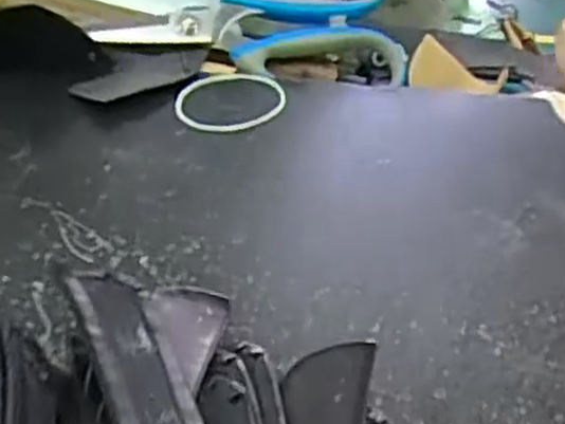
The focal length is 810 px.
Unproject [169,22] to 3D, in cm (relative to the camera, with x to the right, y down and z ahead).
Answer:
(-5.6, -9.4, 40.0)

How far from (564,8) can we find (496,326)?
2.410 meters

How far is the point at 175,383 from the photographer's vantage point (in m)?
0.214

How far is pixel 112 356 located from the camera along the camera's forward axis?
0.211 meters

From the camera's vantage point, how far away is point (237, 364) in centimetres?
23.2

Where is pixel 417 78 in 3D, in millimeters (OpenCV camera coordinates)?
(72, -71, 436)

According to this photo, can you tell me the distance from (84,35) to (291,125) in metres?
0.108

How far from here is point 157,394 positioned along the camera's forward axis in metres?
0.207

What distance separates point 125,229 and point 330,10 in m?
0.191

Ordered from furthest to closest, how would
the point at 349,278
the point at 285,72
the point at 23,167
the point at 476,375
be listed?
the point at 285,72 → the point at 23,167 → the point at 349,278 → the point at 476,375

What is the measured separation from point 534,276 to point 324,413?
118mm

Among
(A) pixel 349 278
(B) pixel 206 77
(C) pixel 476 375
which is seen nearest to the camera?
(C) pixel 476 375

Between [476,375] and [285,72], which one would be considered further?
[285,72]

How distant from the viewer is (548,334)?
0.902 feet

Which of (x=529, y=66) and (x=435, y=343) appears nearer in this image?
(x=435, y=343)

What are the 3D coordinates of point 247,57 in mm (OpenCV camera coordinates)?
(-18, -78, 412)

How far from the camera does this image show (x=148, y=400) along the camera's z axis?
20.4 centimetres

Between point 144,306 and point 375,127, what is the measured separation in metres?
0.168

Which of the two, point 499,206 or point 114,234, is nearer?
point 114,234

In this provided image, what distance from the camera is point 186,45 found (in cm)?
40.3

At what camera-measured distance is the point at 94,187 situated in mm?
314

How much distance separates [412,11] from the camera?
482 millimetres

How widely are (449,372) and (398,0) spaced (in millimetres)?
277
